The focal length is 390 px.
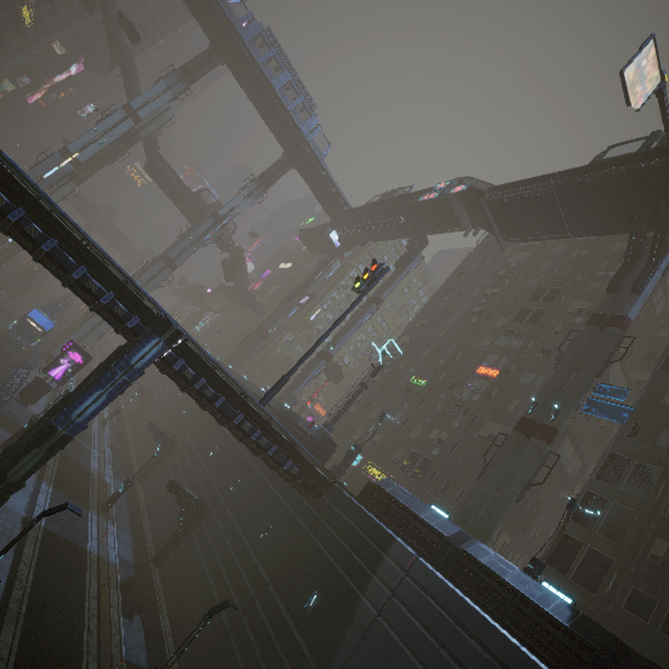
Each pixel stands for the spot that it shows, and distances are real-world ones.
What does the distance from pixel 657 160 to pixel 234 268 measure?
2233 inches

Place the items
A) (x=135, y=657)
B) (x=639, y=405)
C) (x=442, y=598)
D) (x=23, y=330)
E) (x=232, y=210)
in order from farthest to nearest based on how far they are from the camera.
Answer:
1. (x=232, y=210)
2. (x=23, y=330)
3. (x=639, y=405)
4. (x=135, y=657)
5. (x=442, y=598)

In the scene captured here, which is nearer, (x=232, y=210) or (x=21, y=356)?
(x=21, y=356)

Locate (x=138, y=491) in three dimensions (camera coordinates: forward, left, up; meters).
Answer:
(34.21, 17.80, -14.19)

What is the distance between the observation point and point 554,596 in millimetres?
14113

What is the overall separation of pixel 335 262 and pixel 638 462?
155ft

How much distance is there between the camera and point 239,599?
20.2 m

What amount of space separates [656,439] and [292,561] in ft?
73.7

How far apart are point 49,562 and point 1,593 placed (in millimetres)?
3551

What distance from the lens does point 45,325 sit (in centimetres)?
3919

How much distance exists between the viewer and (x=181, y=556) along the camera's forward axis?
2555 centimetres

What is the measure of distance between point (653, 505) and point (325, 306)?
57.8 meters

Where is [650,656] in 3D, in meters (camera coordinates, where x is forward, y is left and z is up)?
(18.90, -14.81, -15.16)

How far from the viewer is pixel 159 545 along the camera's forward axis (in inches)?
1094

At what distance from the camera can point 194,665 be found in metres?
19.0

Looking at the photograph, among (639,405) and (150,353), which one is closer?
(150,353)

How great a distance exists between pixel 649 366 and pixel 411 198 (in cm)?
2934

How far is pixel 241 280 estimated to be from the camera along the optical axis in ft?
222

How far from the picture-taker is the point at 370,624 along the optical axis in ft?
52.0

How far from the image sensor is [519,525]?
30785 mm

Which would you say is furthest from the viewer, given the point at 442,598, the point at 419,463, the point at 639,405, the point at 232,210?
the point at 232,210

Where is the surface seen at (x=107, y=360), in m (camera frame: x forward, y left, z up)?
(17.70, 10.70, -1.22)
